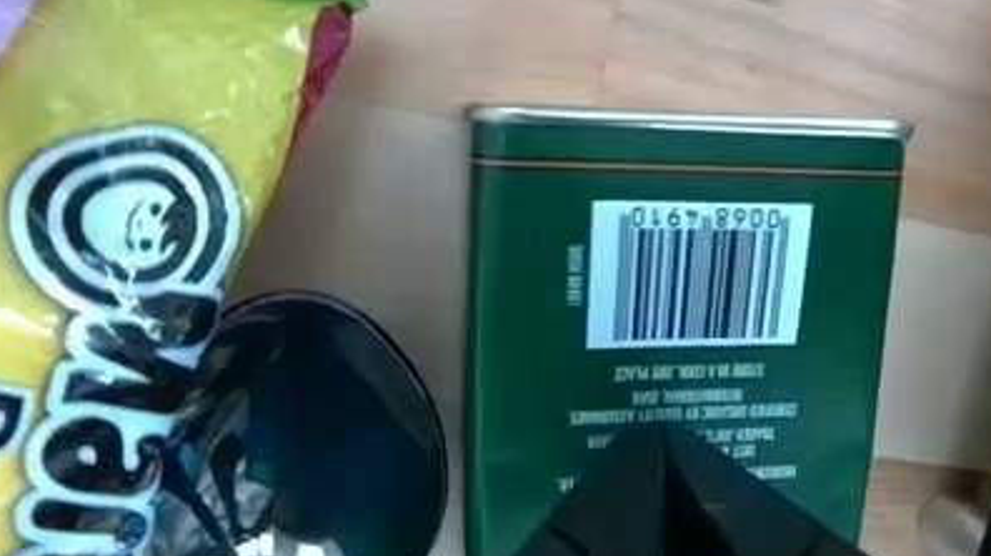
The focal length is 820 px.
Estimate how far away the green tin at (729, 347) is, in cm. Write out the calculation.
Real span: about 5.6 cm
Edge pixels: (468, 344), (878, 350)
Apparent span = sqrt((878 - 468)^2 + (350 - 344)^2) = 410 px
Depth = focal length * real span / apparent span = 820 * 5.6 / 410 = 11.2 cm
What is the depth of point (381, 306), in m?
0.130
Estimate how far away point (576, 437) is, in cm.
10.9
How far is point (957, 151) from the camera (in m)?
0.142
